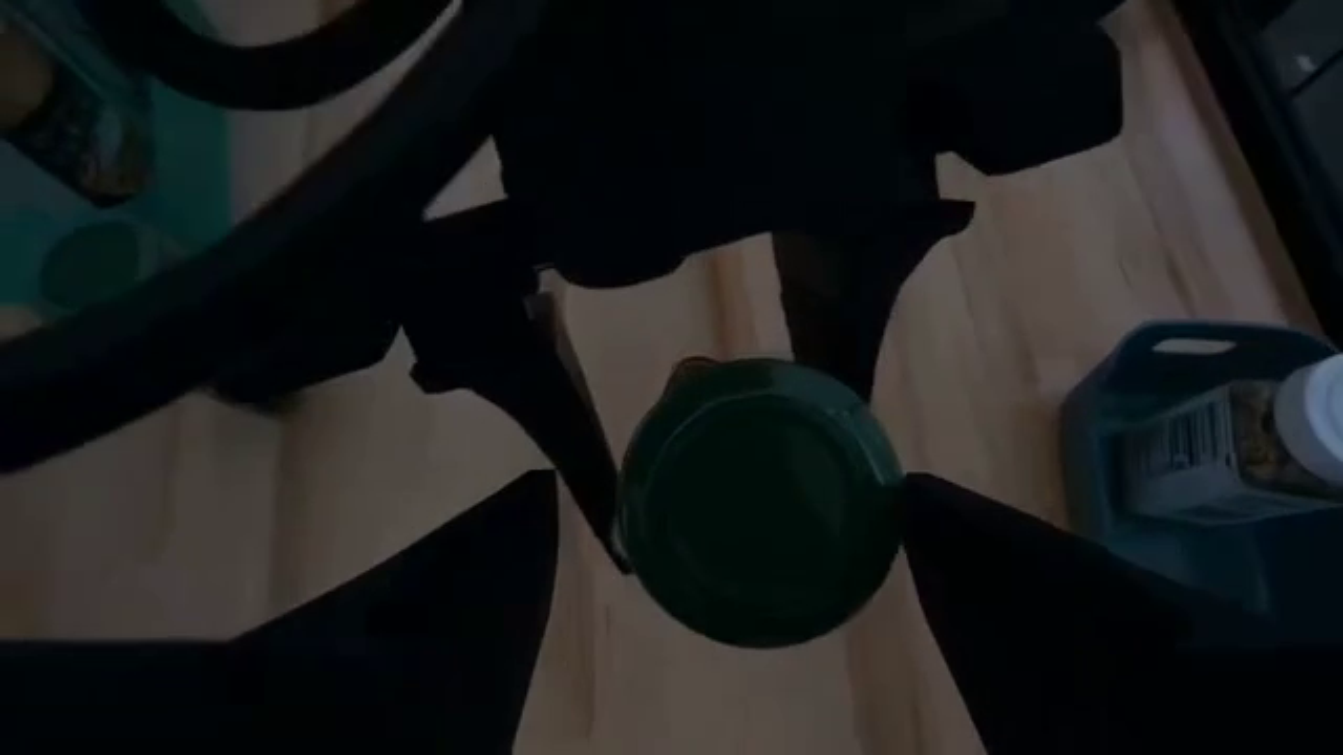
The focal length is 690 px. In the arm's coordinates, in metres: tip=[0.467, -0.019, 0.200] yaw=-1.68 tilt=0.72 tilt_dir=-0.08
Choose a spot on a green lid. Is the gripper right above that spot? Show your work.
Green lid: at (760, 500)
Going straight down, the gripper lands at: (742, 499)
Error right in the image ≈ 0.002 m
Error up in the image ≈ -0.001 m
Image right, in the arm's axes = (cos(yaw), sin(yaw)) = (cos(-1.68), sin(-1.68)) = (-0.109, -0.994)
Image up, in the arm's axes = (-sin(yaw), cos(yaw)) = (0.994, -0.109)
Move = error right · image right + error up · image up = 0.002 · (-0.109, -0.994) + (-0.001) · (0.994, -0.109) = (-0.001, -0.002) m
New position = tip + move = (0.467, -0.019) + (-0.001, -0.002) = (0.466, -0.021) m
Length of the move = √((-0.001)² + (-0.002)²) = 0.002 m
Lined up (within 0.02 m)? 0.002 < 0.02, so yes
